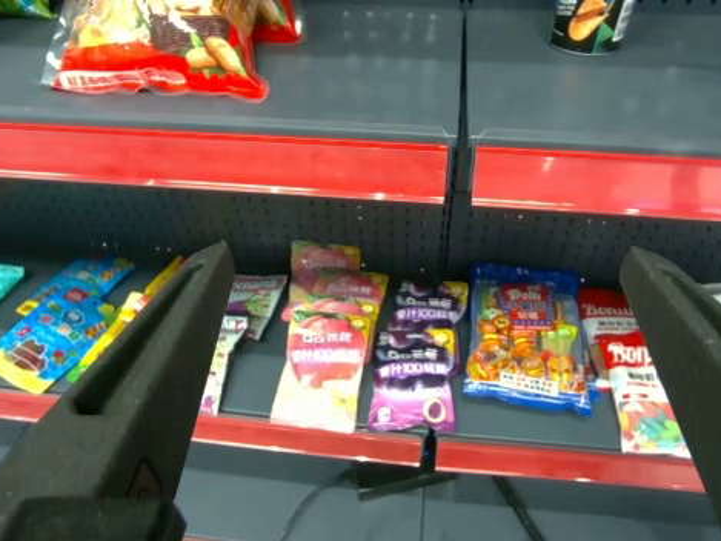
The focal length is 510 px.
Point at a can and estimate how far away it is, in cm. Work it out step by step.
Position in the image: (572, 36)
Opposite edges: (552, 27), (626, 27)
Size in the image = 626 - 552 = 74 px
Physical size ≈ 6.1 cm
Distance from the camera = focal length · physical size / size in the image = 510 · 6.1 / 74 = 42.0 cm
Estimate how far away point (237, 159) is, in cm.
35.7
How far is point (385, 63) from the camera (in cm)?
43.8
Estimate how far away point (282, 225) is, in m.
0.797
